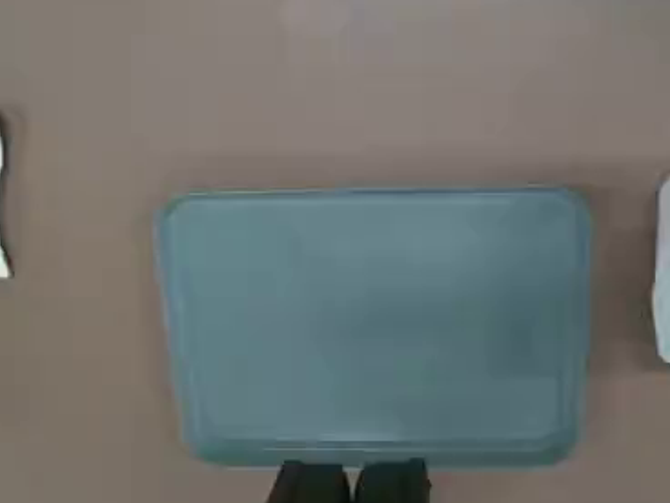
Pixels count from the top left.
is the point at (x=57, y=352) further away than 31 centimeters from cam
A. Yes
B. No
A

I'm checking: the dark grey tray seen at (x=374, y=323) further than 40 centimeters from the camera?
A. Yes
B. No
A

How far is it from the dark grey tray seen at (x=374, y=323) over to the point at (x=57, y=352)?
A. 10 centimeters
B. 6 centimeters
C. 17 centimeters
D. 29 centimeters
D

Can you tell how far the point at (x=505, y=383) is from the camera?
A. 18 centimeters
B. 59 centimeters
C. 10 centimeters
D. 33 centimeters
B

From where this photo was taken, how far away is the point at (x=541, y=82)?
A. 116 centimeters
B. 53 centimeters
B

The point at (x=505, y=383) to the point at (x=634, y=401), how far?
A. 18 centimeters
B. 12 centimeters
B

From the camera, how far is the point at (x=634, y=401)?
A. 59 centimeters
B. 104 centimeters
A

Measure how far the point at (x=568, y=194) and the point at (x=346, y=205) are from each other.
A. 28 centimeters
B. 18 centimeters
B

